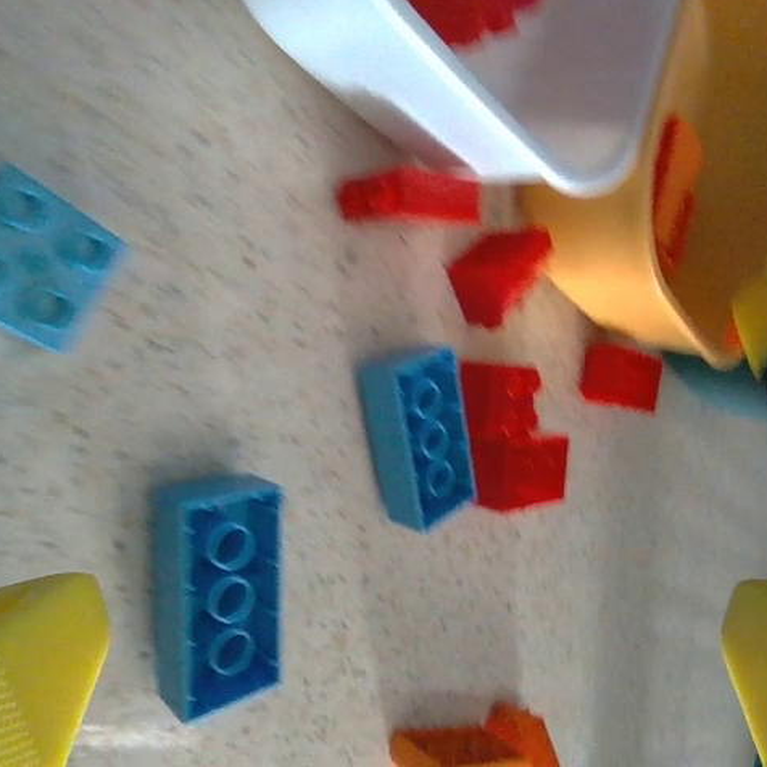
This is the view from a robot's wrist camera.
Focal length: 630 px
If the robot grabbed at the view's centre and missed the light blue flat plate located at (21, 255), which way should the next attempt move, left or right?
left
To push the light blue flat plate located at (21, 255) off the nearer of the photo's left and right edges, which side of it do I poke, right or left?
right
